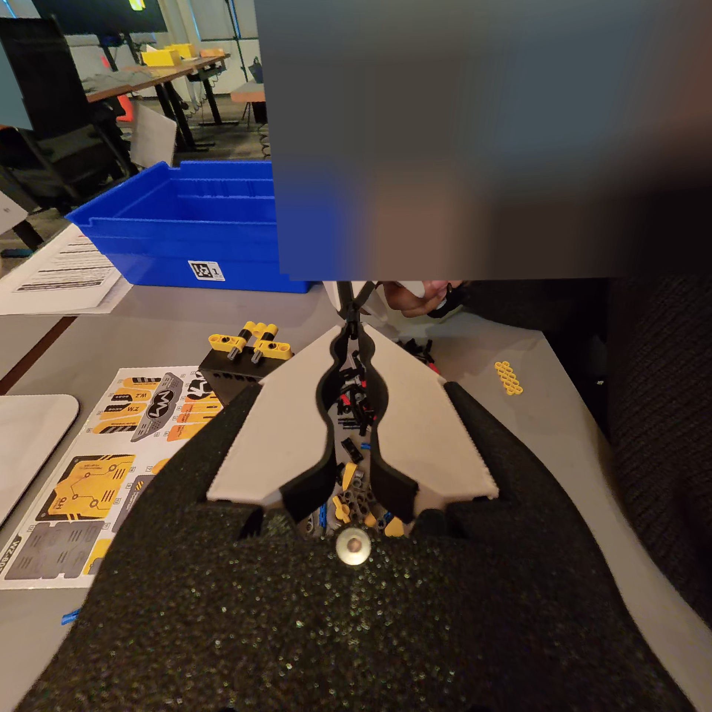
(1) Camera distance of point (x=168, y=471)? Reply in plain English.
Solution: The distance from the camera to point (x=168, y=471) is 6.8 centimeters.
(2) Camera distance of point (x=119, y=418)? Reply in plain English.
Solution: The distance from the camera to point (x=119, y=418) is 28.6 centimeters.
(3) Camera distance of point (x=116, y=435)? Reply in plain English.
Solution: The distance from the camera to point (x=116, y=435) is 27.4 centimeters.
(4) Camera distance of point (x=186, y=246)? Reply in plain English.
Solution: The distance from the camera to point (x=186, y=246) is 36.5 centimeters.
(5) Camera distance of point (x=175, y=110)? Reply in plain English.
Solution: The distance from the camera to point (x=175, y=110) is 316.8 centimeters.
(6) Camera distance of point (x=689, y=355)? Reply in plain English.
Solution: The distance from the camera to point (x=689, y=355) is 18.7 centimeters.
